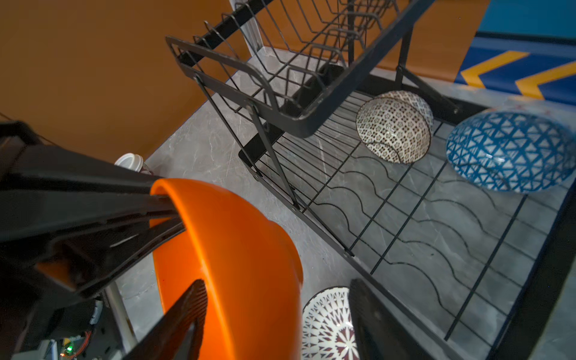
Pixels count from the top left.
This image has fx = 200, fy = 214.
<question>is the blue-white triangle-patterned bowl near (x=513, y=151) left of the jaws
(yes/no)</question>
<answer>no</answer>
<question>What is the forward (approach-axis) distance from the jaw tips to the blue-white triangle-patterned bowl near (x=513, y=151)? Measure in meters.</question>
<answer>0.198</answer>
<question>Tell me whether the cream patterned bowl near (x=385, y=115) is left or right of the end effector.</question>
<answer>right</answer>
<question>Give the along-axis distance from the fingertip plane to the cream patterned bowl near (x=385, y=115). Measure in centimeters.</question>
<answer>28.8</answer>
